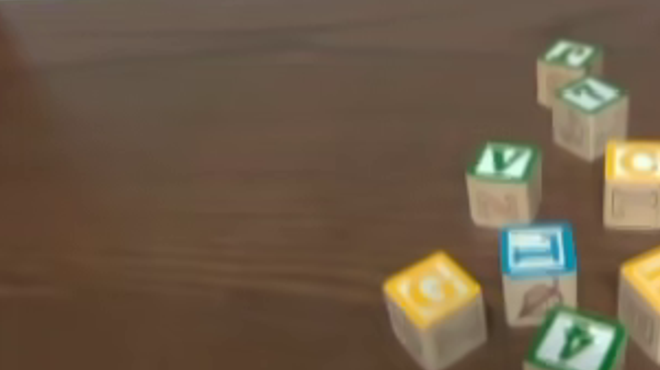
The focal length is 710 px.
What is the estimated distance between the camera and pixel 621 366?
0.804 ft

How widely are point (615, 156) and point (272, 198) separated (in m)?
0.183

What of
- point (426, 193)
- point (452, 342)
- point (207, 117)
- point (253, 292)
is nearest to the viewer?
point (452, 342)

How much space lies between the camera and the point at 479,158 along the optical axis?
13.30 inches

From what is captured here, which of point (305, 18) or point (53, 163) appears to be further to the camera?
point (305, 18)

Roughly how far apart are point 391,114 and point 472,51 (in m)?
0.087

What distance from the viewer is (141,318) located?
0.349 m

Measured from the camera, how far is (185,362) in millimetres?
322

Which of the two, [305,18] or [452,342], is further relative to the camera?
[305,18]

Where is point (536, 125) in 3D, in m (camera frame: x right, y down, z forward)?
(0.119, -0.035, 0.399)

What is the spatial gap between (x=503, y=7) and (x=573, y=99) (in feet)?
0.611

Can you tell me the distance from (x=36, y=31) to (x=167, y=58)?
0.494ft

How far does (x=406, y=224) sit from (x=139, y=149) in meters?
0.190

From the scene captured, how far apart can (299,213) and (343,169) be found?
3.9cm

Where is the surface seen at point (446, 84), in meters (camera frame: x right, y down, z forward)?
(0.075, -0.065, 0.456)

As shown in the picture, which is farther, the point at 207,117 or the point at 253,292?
the point at 207,117

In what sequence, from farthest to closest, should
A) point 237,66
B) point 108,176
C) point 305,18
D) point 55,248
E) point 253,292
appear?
point 305,18, point 237,66, point 108,176, point 55,248, point 253,292

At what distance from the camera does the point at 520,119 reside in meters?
0.408

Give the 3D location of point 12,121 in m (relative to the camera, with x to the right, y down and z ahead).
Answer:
(-0.206, -0.042, 0.528)

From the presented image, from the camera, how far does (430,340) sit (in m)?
0.271

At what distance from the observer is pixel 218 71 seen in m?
0.529

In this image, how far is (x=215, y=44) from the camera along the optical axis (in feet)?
1.856

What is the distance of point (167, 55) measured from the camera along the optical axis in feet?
1.848
